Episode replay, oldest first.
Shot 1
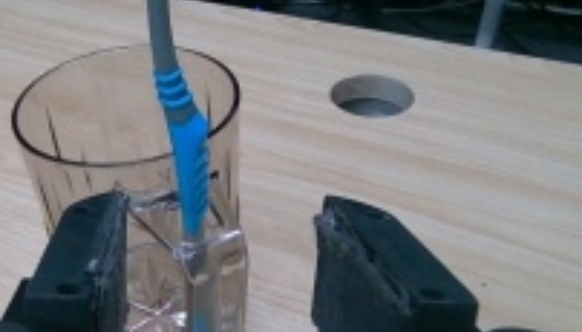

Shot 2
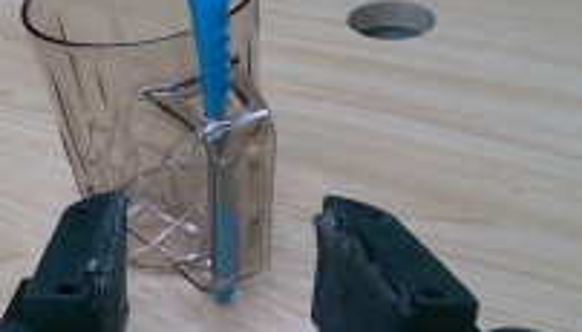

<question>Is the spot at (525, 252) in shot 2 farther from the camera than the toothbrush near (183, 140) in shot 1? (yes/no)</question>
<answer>yes</answer>
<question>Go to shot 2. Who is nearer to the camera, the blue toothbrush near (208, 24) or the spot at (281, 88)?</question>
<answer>the blue toothbrush near (208, 24)</answer>
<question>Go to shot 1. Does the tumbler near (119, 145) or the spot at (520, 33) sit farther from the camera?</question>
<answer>the spot at (520, 33)</answer>
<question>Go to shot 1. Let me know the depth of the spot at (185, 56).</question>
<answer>about 9.4 in</answer>
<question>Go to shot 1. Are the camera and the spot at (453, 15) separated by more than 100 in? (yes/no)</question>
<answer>no</answer>
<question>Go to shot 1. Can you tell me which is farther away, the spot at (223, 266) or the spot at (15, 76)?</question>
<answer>the spot at (15, 76)</answer>
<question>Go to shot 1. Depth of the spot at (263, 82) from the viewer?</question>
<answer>about 16.4 in</answer>
